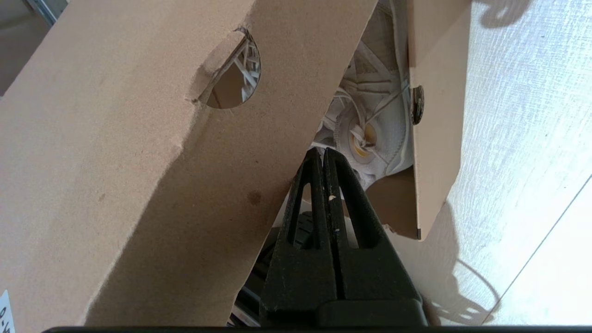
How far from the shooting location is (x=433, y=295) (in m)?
0.60

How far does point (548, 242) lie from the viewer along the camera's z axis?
37.8 centimetres

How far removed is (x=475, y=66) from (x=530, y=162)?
0.428ft

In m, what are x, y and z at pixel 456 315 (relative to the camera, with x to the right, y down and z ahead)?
(0.320, 0.299, 0.595)

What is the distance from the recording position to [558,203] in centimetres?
33.5

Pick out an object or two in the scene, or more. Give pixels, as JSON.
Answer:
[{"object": "box wall", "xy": [437, 115]}, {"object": "white shoe", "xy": [370, 134]}]

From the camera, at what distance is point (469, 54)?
0.28 meters

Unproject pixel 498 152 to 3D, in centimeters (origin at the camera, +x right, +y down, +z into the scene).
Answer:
(22.7, -1.7, 33.3)

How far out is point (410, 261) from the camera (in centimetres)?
59.1

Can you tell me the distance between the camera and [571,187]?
314 millimetres

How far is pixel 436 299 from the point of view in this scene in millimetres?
604

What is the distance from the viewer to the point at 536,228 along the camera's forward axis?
37.4 cm
